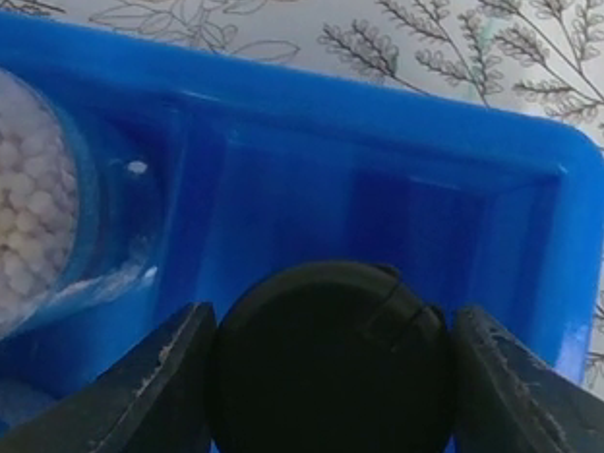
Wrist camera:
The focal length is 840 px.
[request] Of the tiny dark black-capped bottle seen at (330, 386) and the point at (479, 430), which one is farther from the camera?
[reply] The tiny dark black-capped bottle seen at (330, 386)
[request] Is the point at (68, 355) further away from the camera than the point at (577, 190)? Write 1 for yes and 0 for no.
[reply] 1
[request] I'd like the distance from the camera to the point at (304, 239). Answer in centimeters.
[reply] 25.0 centimetres
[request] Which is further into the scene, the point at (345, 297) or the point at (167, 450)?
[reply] The point at (345, 297)
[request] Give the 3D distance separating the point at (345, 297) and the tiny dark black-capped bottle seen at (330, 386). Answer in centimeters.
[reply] 1.4 centimetres
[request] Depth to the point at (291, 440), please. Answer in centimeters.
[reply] 13.2 centimetres
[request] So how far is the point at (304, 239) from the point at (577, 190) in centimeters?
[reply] 9.9 centimetres
